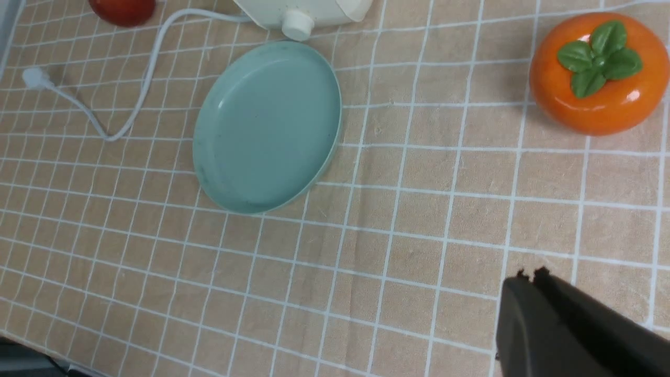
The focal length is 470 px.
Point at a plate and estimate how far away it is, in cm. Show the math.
Pixel: (267, 126)
Opposite edges: (232, 211), (302, 44)
Span in pixels = sqrt((302 - 232)^2 + (211 - 44)^2) = 181 px
Actual span ≈ 18.5 cm
Depth = focal length * actual span / span in pixels = 470 * 18.5 / 181 = 48.0 cm
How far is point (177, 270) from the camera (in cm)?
53.2
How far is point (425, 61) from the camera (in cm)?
44.2
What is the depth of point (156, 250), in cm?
55.5
